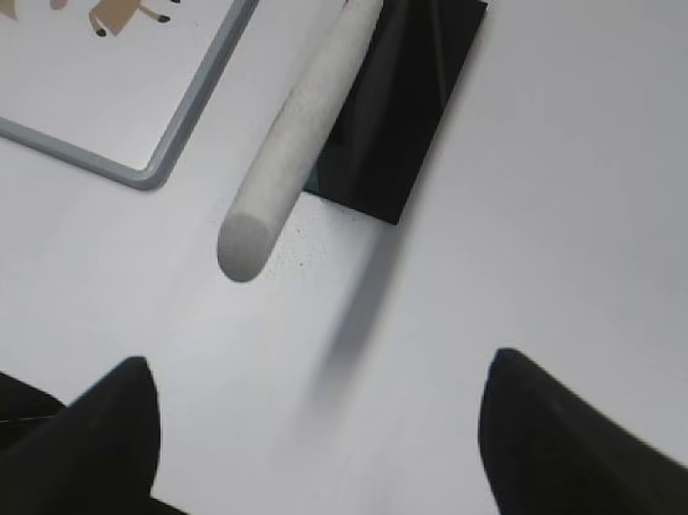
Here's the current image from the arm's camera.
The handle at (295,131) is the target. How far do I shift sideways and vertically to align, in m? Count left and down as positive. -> 0.007, -0.033
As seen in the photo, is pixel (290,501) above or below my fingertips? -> below
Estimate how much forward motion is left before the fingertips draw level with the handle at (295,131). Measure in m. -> 0.104
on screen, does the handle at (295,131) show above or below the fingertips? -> above
